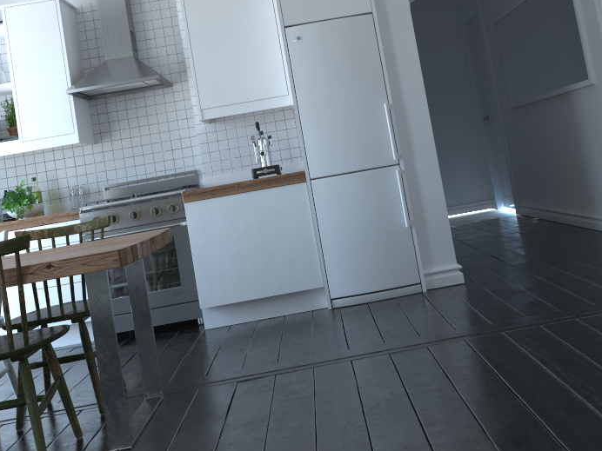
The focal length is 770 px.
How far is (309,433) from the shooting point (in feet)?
9.01

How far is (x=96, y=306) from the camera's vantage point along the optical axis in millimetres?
2917

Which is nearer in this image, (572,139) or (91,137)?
(91,137)

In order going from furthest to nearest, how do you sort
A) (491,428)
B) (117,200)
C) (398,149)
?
(117,200)
(398,149)
(491,428)

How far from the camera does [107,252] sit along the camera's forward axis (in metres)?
2.75

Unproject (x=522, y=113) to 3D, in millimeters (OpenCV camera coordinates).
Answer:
(2239, -1122, 7598)

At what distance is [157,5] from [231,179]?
4.71ft

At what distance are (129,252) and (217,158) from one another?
2732 millimetres

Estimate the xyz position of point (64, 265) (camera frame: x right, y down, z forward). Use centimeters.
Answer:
(-82, 13, 276)

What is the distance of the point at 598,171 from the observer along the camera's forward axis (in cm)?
591

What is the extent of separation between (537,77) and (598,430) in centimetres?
510

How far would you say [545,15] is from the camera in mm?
6242

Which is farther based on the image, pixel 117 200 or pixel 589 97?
pixel 589 97

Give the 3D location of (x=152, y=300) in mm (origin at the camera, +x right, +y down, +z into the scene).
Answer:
(-952, 468, 5114)

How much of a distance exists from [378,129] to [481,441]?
2.73 metres

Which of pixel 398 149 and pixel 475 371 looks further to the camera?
pixel 398 149

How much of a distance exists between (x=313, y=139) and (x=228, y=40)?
0.96 metres

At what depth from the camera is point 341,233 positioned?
192 inches

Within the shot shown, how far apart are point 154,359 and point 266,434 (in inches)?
34.9

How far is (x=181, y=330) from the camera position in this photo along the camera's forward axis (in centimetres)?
515

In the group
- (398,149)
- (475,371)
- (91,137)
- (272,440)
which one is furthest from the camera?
(91,137)

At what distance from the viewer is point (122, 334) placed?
5.42 m

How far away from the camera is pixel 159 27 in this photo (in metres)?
5.63
